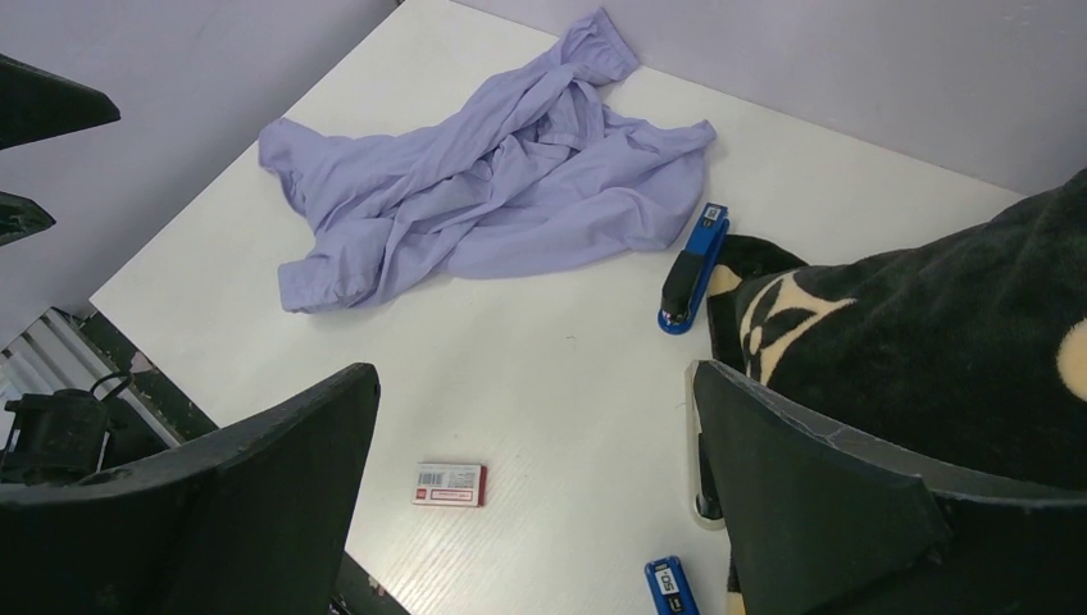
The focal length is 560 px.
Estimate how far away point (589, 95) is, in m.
0.688
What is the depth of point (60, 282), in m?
0.759
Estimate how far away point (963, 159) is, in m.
0.592
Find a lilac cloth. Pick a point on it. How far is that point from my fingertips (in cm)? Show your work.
Where the fingertips would meet: at (534, 372), depth ≈ 15.0 cm
Lilac cloth: at (526, 188), depth ≈ 65.4 cm
Forward = object depth − fingertip depth = 65.4 − 15.0 = 50.4 cm
Right of the fingertips ≈ -1.5 cm
Down from the fingertips ≈ -15.9 cm
Total distance = √(forward² + right² + down²) = √(50.4² + (-1.5)² + (-15.9)²) = 52.9 cm
